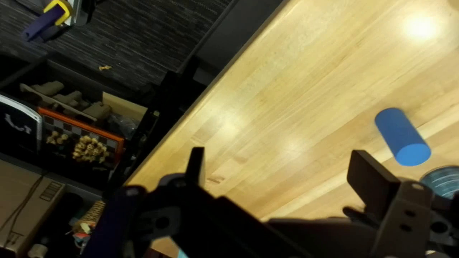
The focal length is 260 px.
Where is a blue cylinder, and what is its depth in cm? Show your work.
Pixel: (408, 147)
Opposite edges: (381, 111), (419, 163)
Span in the image = √((419 - 381)² + (163 - 111)²) = 64 px
Real span ≈ 8.3 cm
Depth = focal length × real span / span in the image = 260 × 8.3 / 64 = 33.7 cm
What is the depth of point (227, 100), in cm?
39.0
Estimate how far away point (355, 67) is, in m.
0.34
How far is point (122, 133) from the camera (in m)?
1.38
